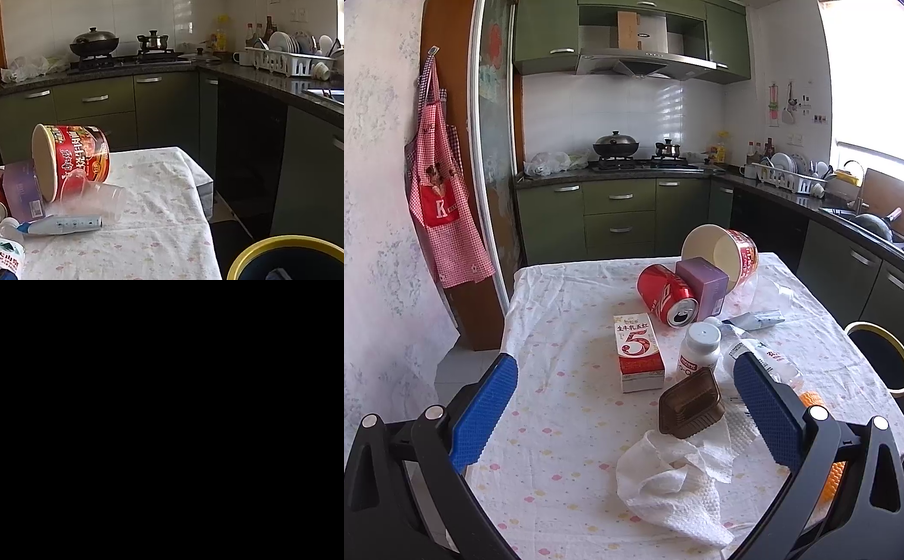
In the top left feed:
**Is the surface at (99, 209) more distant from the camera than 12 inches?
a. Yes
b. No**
a

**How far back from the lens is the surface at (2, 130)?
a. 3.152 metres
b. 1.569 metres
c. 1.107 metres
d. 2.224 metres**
b

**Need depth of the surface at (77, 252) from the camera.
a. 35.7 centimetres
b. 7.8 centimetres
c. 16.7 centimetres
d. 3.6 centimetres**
a

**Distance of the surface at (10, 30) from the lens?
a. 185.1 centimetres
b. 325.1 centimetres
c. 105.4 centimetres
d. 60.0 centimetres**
a

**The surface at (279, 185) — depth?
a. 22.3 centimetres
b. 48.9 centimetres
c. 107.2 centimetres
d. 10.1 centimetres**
c

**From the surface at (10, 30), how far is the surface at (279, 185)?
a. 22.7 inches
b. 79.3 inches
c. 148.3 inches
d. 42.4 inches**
b

